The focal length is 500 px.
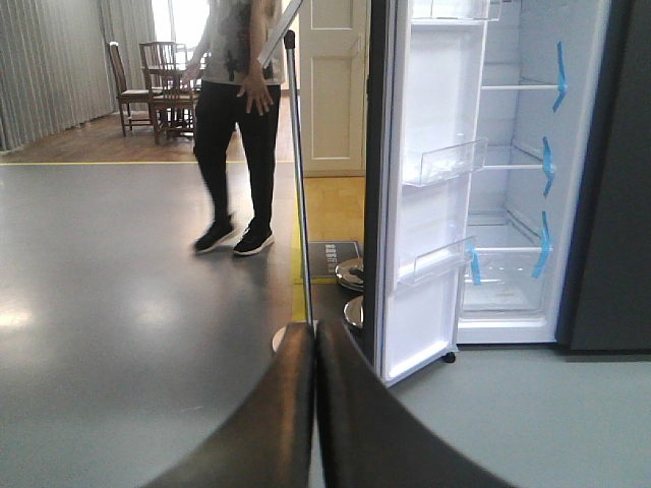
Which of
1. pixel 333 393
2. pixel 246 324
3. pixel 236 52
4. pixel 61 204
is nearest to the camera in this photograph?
pixel 333 393

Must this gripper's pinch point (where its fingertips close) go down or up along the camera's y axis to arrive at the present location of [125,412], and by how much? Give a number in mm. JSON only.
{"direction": "down", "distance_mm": 518}

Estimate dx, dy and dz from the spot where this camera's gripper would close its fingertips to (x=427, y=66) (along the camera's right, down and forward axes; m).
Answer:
(0.274, -0.404, 1.093)

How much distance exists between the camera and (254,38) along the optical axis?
6.604 feet

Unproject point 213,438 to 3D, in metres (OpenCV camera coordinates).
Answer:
(-0.014, 0.030, 0.070)

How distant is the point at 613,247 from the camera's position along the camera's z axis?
60.14 inches

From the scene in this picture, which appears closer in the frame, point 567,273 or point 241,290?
point 567,273

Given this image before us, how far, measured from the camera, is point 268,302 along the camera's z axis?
2.051 meters

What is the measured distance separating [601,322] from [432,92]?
3.161 feet

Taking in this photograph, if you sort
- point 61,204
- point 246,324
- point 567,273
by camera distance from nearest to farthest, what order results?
point 567,273, point 246,324, point 61,204

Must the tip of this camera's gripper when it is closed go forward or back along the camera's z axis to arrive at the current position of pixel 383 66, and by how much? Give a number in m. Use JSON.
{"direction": "forward", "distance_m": 1.030}

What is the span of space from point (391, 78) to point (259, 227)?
1.506m

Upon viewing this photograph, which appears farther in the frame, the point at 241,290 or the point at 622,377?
the point at 241,290

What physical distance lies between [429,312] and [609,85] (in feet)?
2.655

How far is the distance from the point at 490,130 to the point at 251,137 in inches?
41.24

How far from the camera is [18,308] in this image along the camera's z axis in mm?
2071

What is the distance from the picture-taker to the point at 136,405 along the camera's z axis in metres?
1.488

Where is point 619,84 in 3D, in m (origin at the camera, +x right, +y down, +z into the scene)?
(0.831, -0.373, 1.375)

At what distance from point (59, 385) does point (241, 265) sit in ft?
3.213

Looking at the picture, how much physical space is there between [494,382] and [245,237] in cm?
142.5

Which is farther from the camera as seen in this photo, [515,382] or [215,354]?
[215,354]

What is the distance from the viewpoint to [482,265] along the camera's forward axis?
5.522ft

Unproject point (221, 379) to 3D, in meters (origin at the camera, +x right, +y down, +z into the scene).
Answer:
(-0.290, 0.496, 1.588)

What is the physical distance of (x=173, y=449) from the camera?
131.8 centimetres

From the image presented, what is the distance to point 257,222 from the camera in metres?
2.540

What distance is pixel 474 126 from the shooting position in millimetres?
1348

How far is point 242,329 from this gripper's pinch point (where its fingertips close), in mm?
1795
